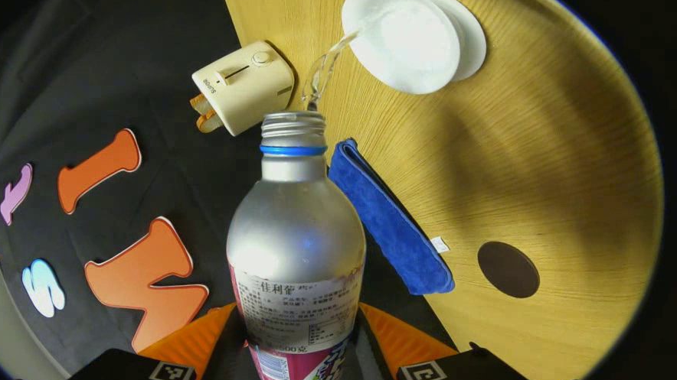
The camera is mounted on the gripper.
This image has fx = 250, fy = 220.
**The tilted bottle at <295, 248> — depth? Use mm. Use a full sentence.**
Seen from the camera, the tilted bottle at <295, 248> lies at a depth of 81 mm.

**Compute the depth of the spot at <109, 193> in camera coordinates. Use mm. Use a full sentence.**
Along the camera's viewing axis, the spot at <109, 193> is 380 mm out.

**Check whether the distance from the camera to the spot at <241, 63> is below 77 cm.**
Yes

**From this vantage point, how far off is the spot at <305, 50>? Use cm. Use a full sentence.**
Measured from the camera, the spot at <305, 50> is 29.2 cm away.

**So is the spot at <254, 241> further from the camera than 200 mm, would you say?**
No

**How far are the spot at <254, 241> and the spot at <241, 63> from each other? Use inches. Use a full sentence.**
The direct distance between the spot at <254, 241> and the spot at <241, 63> works out to 14.1 in.

